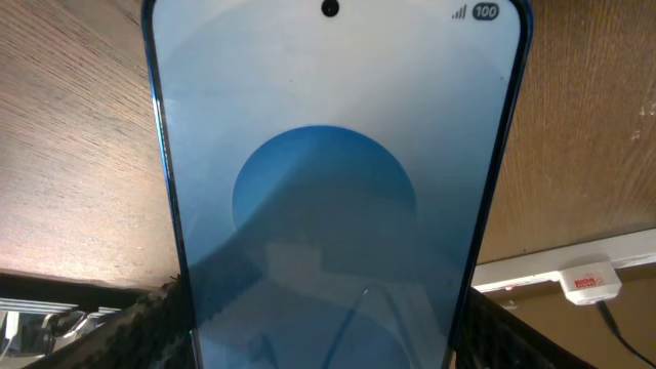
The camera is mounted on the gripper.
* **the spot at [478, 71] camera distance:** 58 millimetres
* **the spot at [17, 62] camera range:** 115 millimetres
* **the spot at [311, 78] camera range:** 61 millimetres
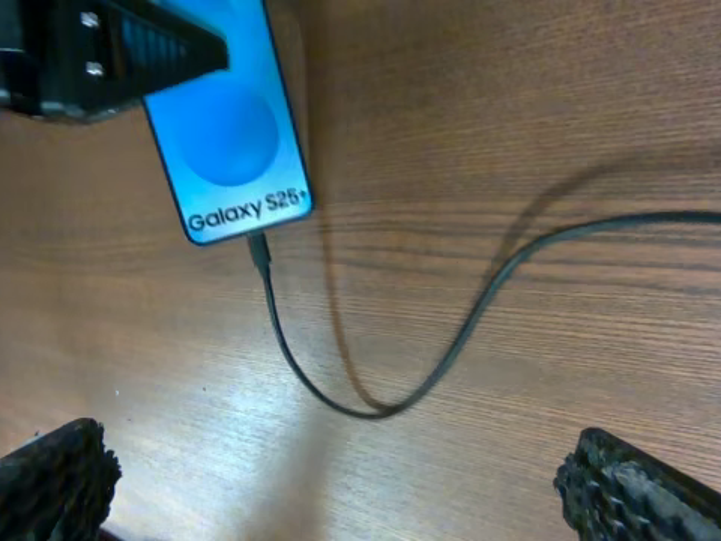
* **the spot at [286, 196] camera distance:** 277 millimetres
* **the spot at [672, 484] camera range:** 69 millimetres
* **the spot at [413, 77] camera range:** 245 millimetres
